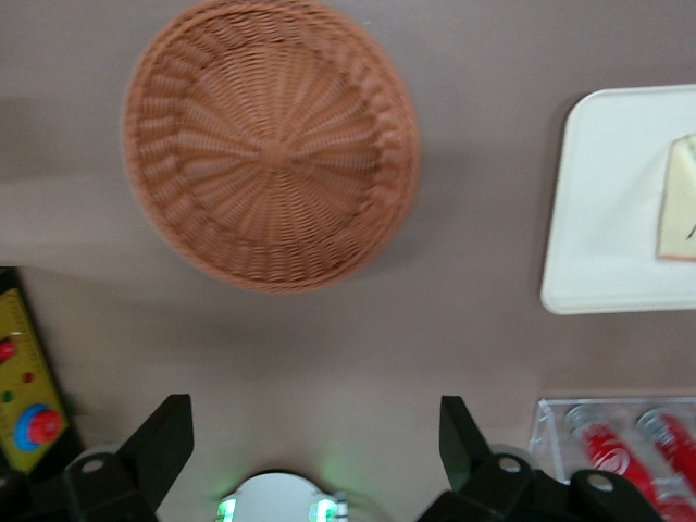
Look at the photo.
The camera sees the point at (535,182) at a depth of 0.476 m.
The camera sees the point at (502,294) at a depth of 0.537 m.
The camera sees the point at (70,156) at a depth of 0.473 m.
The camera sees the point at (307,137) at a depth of 0.453 m.
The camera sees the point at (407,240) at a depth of 0.508 m.
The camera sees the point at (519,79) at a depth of 0.432 m.
